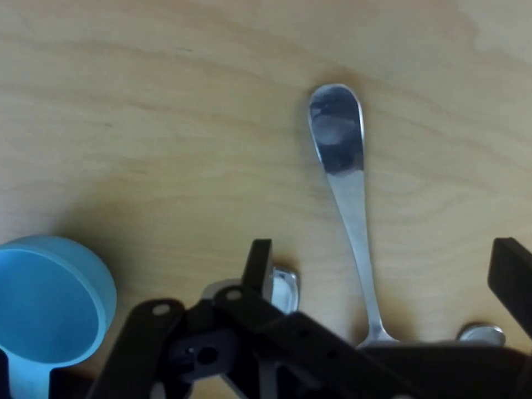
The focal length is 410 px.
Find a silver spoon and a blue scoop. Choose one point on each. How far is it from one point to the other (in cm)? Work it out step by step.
Silver spoon: at (352, 204), depth ≈ 20.5 cm
Blue scoop: at (39, 298), depth ≈ 23.2 cm
Difference in the image plane ≈ 18.3 cm
Depth difference = 23.2 - 20.5 = 2.7 cm
Distance = √(difference in the image plane² + depth difference²) = √(18.3² + 2.7²) = 18.5 cm
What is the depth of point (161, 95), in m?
0.192
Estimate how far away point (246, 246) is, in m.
0.221
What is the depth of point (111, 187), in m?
0.213
